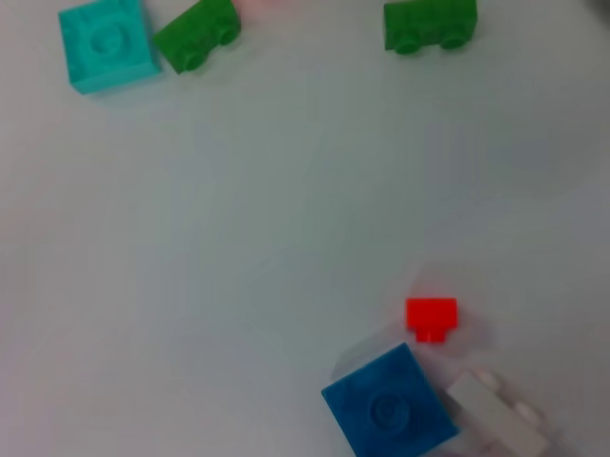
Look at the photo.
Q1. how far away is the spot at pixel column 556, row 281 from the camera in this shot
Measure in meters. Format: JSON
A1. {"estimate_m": 0.195}

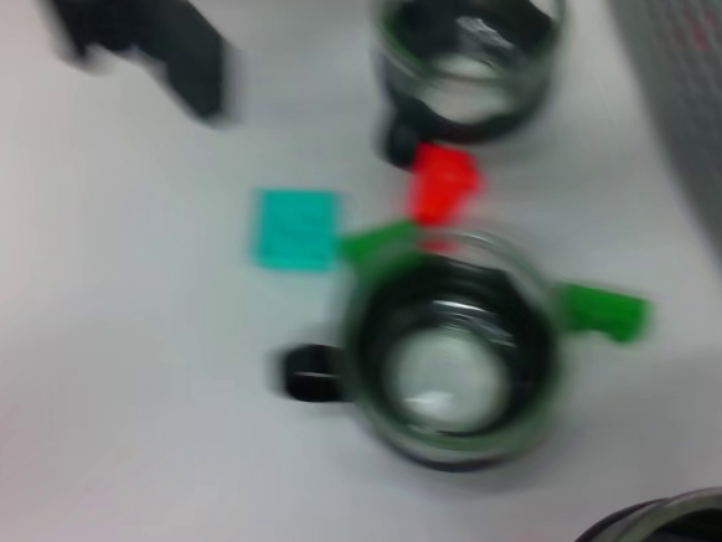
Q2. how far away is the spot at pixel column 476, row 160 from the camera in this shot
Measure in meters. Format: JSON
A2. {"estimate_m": 0.317}

